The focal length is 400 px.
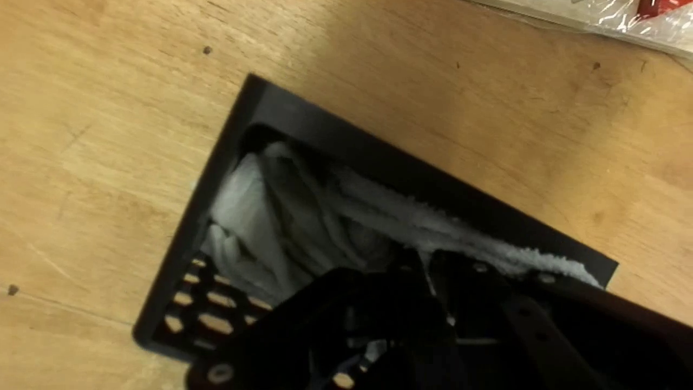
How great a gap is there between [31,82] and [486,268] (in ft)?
0.77

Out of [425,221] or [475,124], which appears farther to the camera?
[475,124]

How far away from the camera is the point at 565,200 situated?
11.10 inches

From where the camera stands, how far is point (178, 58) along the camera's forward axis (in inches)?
8.49

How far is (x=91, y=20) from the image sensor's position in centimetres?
20.4

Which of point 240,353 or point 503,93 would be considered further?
point 503,93

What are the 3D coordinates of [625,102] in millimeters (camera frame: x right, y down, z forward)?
(194, -66, 278)

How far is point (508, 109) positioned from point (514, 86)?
1.5 cm

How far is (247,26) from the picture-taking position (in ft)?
0.72

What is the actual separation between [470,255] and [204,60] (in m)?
0.17

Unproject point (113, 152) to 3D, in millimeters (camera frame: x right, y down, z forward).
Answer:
(-128, -25, 217)

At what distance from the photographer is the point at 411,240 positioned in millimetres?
151

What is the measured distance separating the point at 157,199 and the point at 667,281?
0.38m

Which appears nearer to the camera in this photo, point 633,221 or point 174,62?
point 174,62

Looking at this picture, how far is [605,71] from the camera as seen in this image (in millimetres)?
270

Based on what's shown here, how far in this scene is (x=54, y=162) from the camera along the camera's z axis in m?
0.21

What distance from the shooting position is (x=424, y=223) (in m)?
0.15

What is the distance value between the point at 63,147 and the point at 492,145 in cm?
25.3

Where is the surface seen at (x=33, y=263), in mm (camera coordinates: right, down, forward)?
(-173, 36, 218)

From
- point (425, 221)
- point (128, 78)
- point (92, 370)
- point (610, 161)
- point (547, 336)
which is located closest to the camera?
point (547, 336)

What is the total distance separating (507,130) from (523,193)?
0.150 ft

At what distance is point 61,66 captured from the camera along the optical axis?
205 mm

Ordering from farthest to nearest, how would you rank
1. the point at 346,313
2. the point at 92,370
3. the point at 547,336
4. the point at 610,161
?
the point at 610,161
the point at 92,370
the point at 346,313
the point at 547,336
